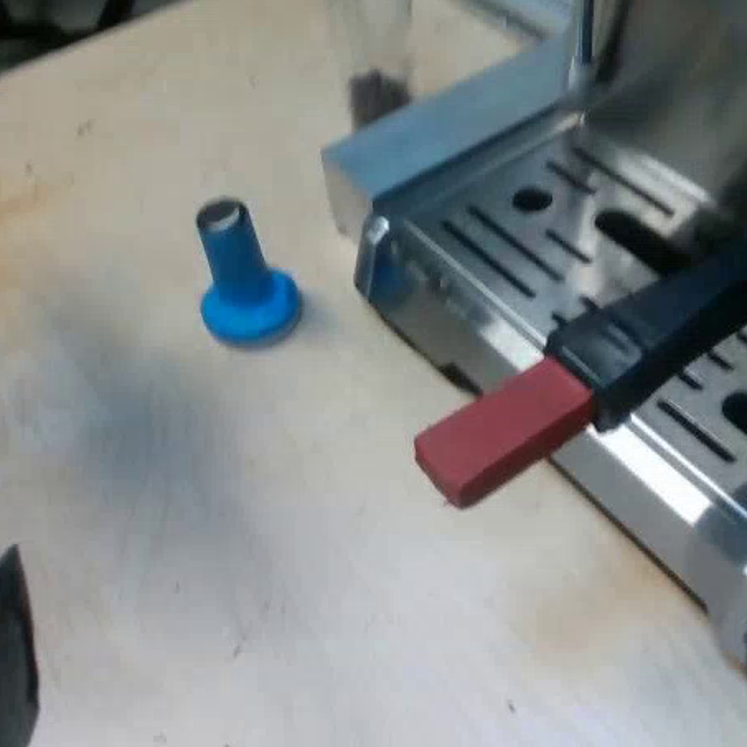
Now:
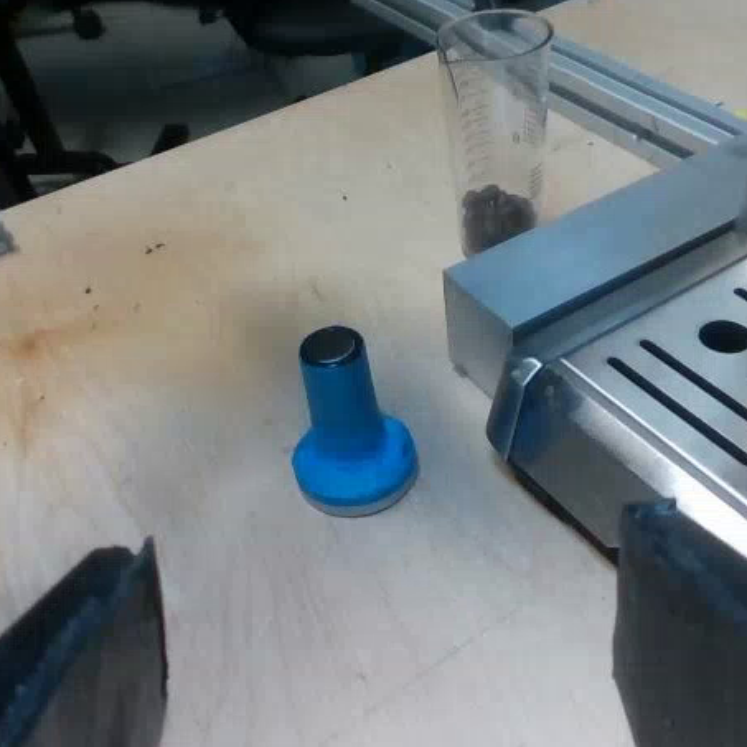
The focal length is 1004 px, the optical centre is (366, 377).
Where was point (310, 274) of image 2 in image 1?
[221, 150]
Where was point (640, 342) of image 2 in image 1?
[468, 206]
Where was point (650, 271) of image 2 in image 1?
[488, 145]
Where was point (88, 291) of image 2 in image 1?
[29, 168]
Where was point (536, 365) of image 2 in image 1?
[384, 227]
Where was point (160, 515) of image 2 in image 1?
[93, 353]
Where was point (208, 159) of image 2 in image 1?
[133, 44]
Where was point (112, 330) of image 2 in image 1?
[52, 202]
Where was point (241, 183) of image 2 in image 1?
[162, 67]
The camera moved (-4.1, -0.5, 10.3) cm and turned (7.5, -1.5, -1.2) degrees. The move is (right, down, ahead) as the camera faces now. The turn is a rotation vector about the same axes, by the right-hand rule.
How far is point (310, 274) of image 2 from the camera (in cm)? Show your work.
Same point in image 1: (221, 150)
Lens distortion: small
With the camera's turn undone = (221, 150) rotated by (-7.5, 1.5, 1.2) degrees = (254, 283)
Disparity in x = 254 - 310 = -56 px
Pixels from centre = 254 - 366 = -112 px
Depth = (focal length × move right - pixels from centre × move ahead) / disparity = (1004 × (-4.1) - (-112) × 10.3) / (-56) = (-4116.4 - (-1153.6)) / (-56) = -2962.8 / (-56) = 52.9 cm
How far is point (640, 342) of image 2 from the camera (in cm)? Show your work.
Same point in image 1: (468, 206)
Lens distortion: small
With the camera's turn undone = (468, 206) rotated by (-7.5, 1.5, 1.2) degrees = (495, 341)
Disparity in x = 495 - 640 = -145 px
Pixels from centre = 495 - 366 = 129 px
Depth = (focal length × move right - pixels from centre × move ahead) / disparity = (1004 × (-4.1) - 129 × 10.3) / (-145) = (-4116.4 - 1328.7) / (-145) = -5445.1 / (-145) = 37.6 cm
